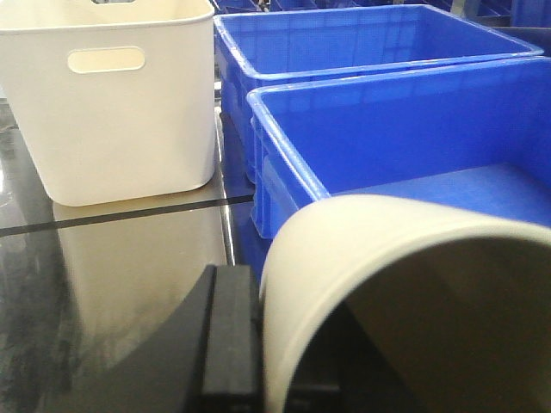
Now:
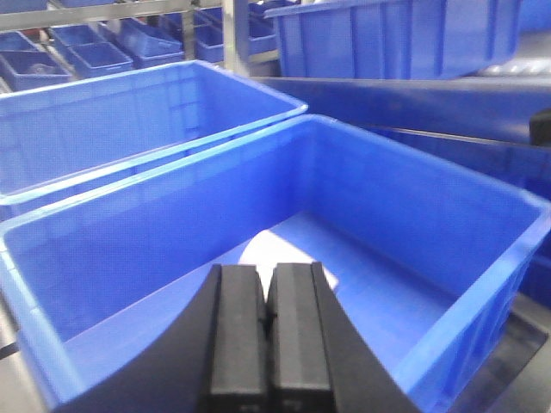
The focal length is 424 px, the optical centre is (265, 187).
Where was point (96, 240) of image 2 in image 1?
[319, 124]
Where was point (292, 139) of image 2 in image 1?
[519, 79]
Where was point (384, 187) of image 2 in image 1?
out of view
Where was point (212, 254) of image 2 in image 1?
[402, 176]
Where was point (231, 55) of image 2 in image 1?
[459, 4]
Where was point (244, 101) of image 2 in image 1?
[466, 46]
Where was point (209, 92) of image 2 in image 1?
[429, 37]
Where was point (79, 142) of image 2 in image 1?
[301, 66]
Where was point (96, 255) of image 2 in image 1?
[315, 138]
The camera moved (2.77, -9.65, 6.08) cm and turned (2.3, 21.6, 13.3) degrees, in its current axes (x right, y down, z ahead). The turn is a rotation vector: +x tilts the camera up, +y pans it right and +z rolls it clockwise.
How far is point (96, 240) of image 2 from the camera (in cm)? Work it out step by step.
Same point in image 1: (319, 124)
Lens distortion: small
Without the rotation = (319, 124) rotated by (-2.3, -21.6, -13.3) degrees = (144, 148)
Disparity in y = 148 - 240 = -92 px
Pixels from centre = 148 - 187 = -39 px
Depth = (focal length * move down - pixels from centre * move ahead) / disparity = (424 * (-9.65) - (-39) * 6.08) / (-92) = (-4091.6 - (-237.12)) / (-92) = -3854.48 / (-92) = 41.9 cm
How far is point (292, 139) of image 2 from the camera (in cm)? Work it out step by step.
Same point in image 1: (519, 79)
Lens distortion: small
Without the rotation = (519, 79) rotated by (-2.3, -21.6, -13.3) degrees = (310, 78)
Disparity in y = 78 - 139 = -61 px
Pixels from centre = 78 - 187 = -109 px
Depth = (focal length * move down - pixels from centre * move ahead) / disparity = (424 * (-9.65) - (-109) * 6.08) / (-61) = (-4091.6 - (-662.72)) / (-61) = -3428.88 / (-61) = 56.2 cm
